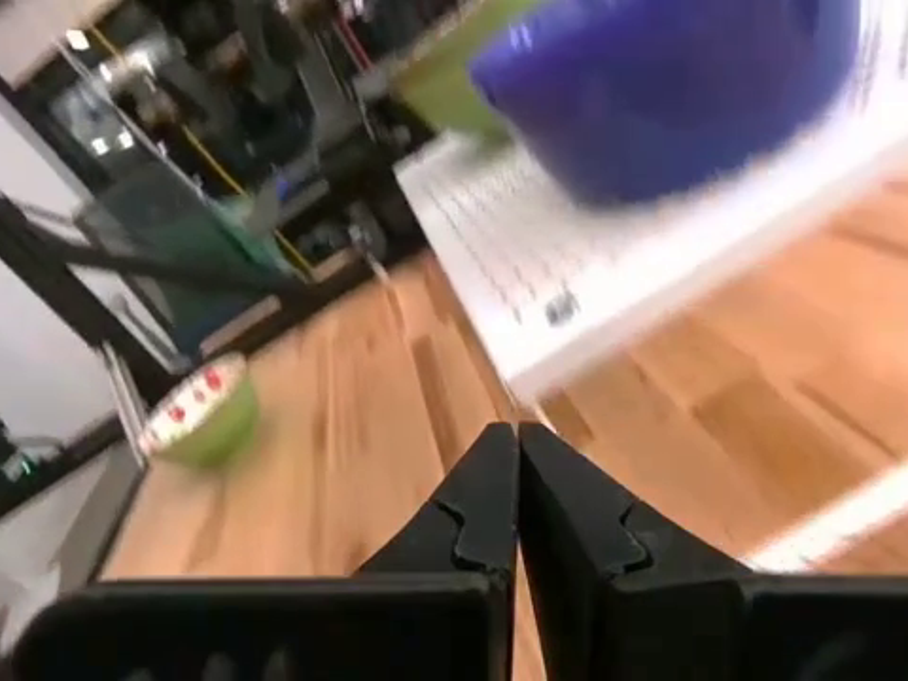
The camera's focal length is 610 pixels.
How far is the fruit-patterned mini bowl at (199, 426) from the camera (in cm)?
50.2
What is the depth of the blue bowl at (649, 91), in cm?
16.7
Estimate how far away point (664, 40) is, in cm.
14.5
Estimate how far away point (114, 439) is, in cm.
78.7
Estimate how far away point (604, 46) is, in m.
0.149
